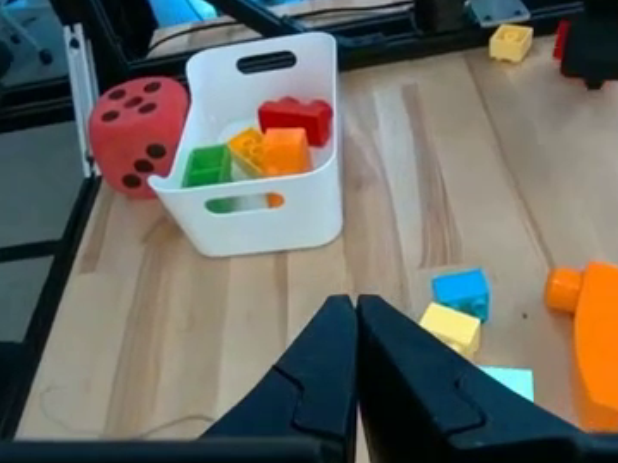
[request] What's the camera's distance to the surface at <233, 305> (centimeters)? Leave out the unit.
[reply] 41.3
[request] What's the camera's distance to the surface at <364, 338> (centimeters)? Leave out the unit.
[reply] 9.0
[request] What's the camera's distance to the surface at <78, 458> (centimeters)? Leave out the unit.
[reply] 3.4
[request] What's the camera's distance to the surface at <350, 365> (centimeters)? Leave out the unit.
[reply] 7.6
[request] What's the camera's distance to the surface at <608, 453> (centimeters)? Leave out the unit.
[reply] 3.5
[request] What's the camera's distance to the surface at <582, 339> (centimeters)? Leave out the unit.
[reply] 31.1
